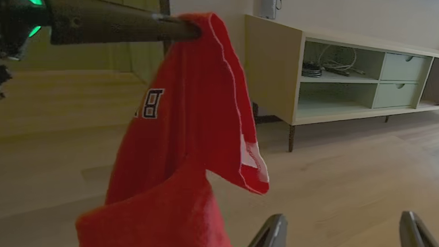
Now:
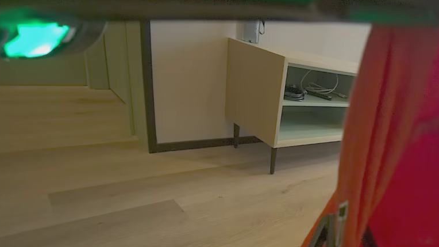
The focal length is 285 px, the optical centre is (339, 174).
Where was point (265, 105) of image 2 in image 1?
[283, 82]
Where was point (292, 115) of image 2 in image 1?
[310, 92]
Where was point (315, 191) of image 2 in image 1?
[333, 168]
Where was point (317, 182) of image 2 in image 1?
[335, 160]
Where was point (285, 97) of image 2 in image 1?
[303, 73]
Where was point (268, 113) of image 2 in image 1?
[286, 91]
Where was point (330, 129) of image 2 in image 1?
[348, 106]
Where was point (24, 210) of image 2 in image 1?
[60, 185]
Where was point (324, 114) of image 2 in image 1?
[342, 91]
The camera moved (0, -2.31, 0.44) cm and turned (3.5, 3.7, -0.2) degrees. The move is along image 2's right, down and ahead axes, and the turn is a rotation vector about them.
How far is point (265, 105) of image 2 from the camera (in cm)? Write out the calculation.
Match in image 1: (283, 82)
Lens distortion: small
Corrected for the turn = (283, 82) rotated by (-3.5, -3.7, 0.2) degrees = (265, 99)
Shift in y = 99 − 105 = -6 px, too small to triangulate
Depth by eye ≈ 119.3 cm
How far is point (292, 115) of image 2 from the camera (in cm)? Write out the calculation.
Match in image 1: (310, 92)
Lens distortion: small
Corrected for the turn = (310, 92) rotated by (-3.5, -3.7, 0.2) degrees = (292, 110)
Shift in y = 110 − 115 = -5 px, too small to triangulate
Depth by eye ≈ 160.9 cm
